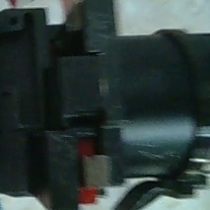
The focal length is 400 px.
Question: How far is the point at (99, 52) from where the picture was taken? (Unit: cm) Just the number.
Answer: 11.4

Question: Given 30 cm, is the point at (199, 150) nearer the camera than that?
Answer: yep

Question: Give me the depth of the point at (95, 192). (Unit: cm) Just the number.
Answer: 12.3

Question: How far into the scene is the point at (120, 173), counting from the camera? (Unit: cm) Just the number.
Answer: 11.6

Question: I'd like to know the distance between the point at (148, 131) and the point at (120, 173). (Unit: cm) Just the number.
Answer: 2.8

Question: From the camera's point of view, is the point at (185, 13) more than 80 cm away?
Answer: nope

